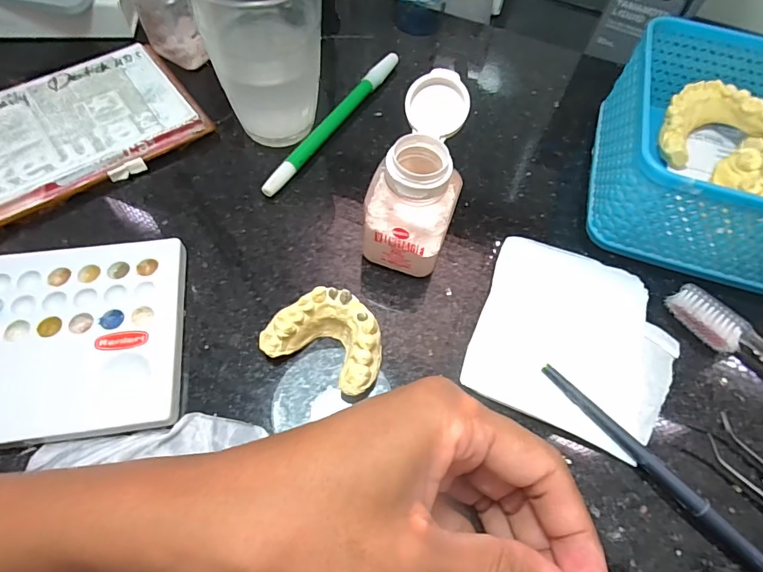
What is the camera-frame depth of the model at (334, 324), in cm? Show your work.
Edge pixels: (272, 318), (378, 373)
True span across the view ≈ 5.7 cm
Span in pixels = √((378 − 272)² + (373 − 318)²) = 119 px
Focal length ≈ 440 px
Depth = focal length × true span ÷ span in pixels = 440 × 5.7 ÷ 119 = 21.1 cm
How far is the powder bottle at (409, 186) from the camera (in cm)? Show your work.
Edge pixels: (456, 72), (388, 268)
True span across the view ≈ 10.4 cm
Span in pixels = √((456 − 388)² + (268 − 72)²) = 207 px
Depth = focal length × true span ÷ span in pixels = 440 × 10.4 ÷ 207 = 22.1 cm
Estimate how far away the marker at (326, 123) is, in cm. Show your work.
Edge pixels: (397, 54), (263, 194)
True span across the view ≈ 12.5 cm
Span in pixels = √((397 − 263)² + (194 − 54)²) = 194 px
Depth = focal length × true span ÷ span in pixels = 440 × 12.5 ÷ 194 = 28.4 cm
